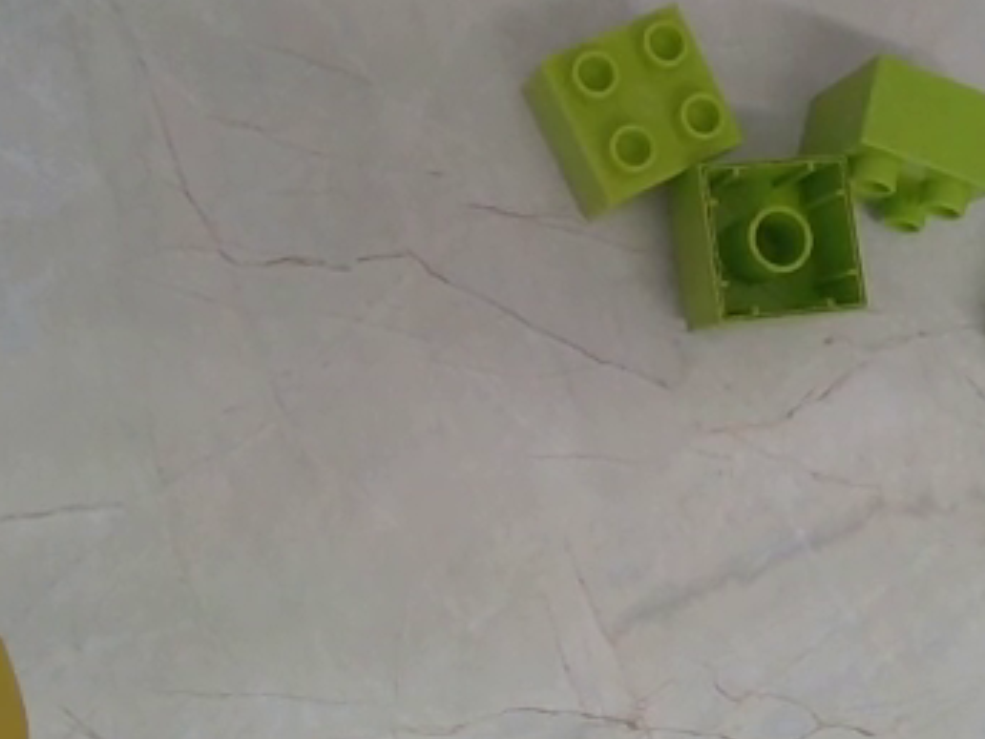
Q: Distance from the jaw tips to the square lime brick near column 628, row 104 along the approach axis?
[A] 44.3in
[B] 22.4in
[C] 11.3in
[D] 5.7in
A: D
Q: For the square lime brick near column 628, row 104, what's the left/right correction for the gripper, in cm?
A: 1.1cm right.
